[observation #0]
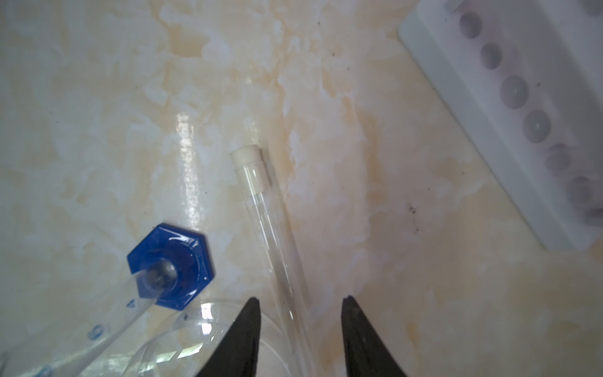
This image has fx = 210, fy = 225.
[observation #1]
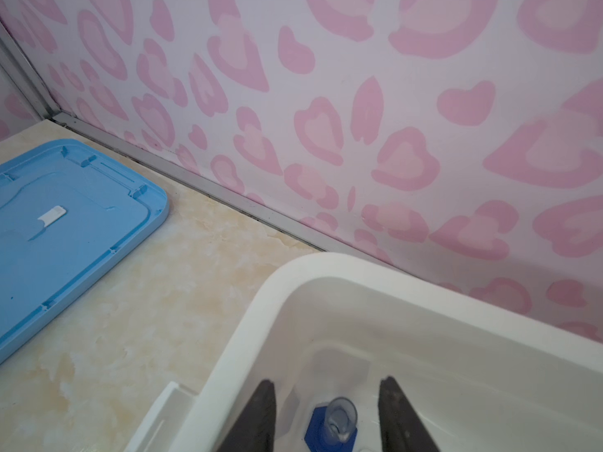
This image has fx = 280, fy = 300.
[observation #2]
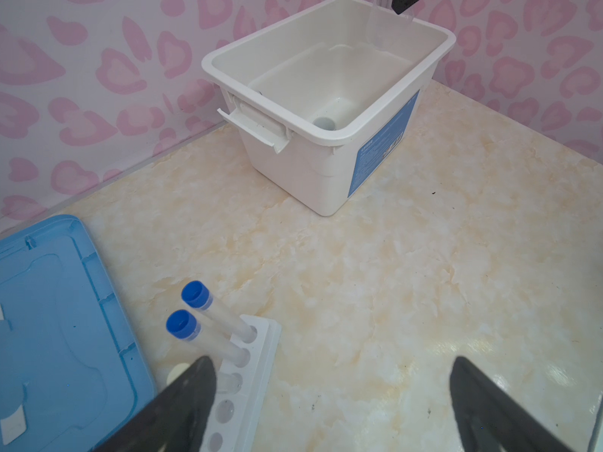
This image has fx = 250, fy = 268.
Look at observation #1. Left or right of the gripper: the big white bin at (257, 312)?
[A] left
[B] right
[A]
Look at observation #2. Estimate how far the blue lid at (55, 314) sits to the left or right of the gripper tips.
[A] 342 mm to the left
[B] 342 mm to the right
[A]
